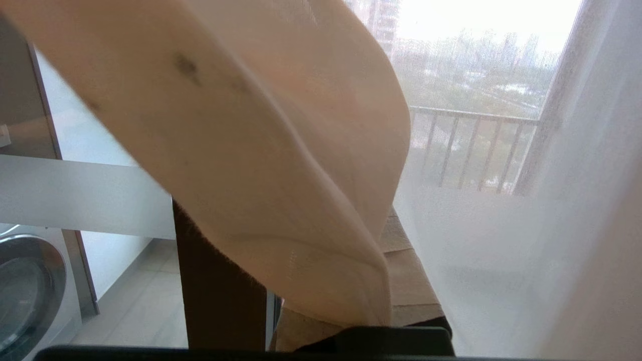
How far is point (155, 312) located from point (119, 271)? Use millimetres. I get 313 mm.
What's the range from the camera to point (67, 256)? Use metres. Depth: 1.306 m.
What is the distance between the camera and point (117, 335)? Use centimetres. Looks like 142.1 cm.
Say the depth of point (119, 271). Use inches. Depth: 65.1 in.
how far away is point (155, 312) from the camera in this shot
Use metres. Estimated at 1.546 m.
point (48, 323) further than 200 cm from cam No
